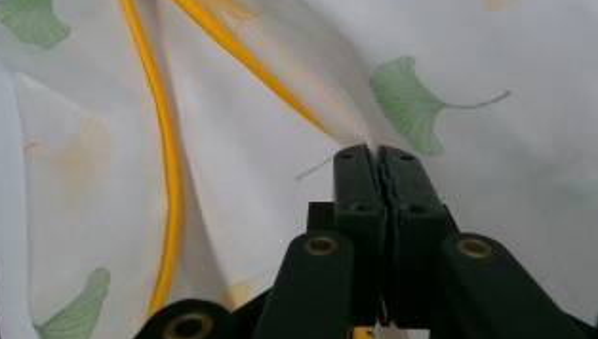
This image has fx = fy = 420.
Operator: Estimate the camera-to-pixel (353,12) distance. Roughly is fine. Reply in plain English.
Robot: That's 0.20 meters.
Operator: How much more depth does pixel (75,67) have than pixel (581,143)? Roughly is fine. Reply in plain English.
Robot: About 0.06 meters.
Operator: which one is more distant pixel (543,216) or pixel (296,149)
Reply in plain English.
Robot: It would be pixel (296,149).
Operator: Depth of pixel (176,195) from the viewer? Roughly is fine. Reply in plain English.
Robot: Roughly 0.19 meters.
